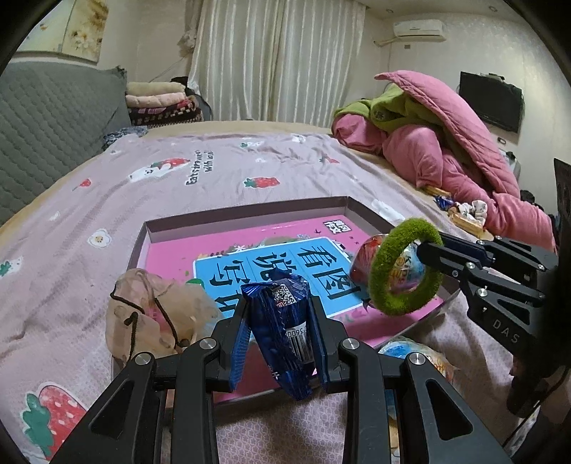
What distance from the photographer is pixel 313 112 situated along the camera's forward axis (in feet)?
8.132

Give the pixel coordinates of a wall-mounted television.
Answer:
[489, 101]

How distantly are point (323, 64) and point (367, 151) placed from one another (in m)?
2.283

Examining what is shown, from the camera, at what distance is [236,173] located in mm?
457

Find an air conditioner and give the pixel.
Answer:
[417,28]

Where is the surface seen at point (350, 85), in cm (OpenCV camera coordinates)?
(93.9, -219.0, 234.9)

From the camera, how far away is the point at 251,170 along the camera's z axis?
0.477 m

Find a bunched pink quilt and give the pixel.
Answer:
[464,153]

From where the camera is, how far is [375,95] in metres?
2.495

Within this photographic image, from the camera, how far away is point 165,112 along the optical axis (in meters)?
1.331

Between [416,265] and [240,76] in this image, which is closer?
[416,265]

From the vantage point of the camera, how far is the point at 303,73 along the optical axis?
2109mm

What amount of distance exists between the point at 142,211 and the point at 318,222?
276mm

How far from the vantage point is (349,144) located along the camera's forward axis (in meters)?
0.859

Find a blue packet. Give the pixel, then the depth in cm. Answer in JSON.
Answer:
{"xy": [281, 328], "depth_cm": 9.6}

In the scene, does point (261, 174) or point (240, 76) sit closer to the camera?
point (261, 174)

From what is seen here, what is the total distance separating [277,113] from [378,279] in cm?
276.6

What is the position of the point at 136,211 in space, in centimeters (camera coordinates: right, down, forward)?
(-23.4, -5.3, 29.6)

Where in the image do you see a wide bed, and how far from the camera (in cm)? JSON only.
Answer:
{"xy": [221, 171], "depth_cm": 45.9}

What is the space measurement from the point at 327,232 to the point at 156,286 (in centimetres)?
22.1

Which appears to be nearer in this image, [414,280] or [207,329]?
[207,329]

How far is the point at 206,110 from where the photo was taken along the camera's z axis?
199.2 centimetres
